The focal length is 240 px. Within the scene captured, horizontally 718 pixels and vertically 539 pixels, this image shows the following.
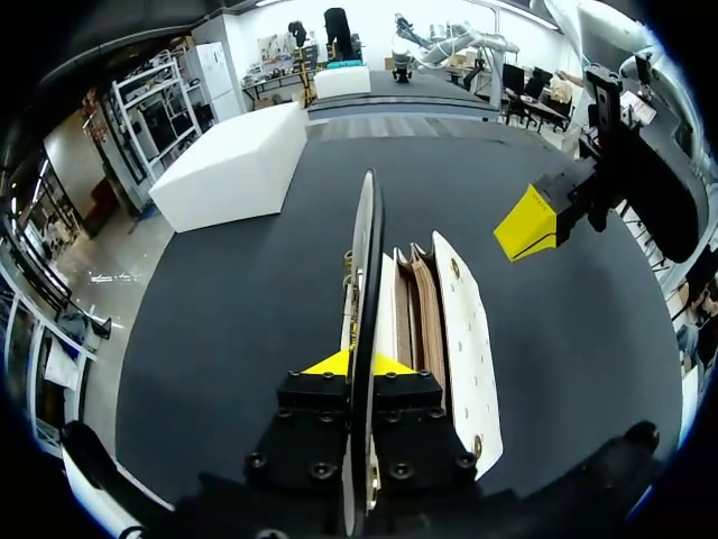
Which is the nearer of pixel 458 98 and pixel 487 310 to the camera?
pixel 487 310

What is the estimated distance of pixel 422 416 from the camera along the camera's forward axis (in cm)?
7.0

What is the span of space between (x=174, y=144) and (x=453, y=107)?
3.32 metres

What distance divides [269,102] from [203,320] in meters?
5.25

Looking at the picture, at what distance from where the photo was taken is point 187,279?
0.38 meters

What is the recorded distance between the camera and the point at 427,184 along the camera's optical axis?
1.571 feet

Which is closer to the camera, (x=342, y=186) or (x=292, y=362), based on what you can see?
(x=292, y=362)

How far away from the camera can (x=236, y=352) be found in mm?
289

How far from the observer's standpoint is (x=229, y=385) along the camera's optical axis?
258mm

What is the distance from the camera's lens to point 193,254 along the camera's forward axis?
1.381ft

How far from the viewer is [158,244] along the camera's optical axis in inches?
71.63

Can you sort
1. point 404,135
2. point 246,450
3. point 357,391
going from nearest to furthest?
point 357,391, point 246,450, point 404,135

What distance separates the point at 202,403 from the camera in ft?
0.79

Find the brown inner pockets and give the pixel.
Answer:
(421, 327)

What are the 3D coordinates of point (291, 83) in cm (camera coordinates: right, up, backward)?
(-139.8, 381.3, -368.2)

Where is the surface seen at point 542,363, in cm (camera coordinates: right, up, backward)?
(25.3, -13.1, -23.4)

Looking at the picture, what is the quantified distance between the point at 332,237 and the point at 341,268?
2.81 inches

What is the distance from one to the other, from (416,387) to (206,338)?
0.35 meters
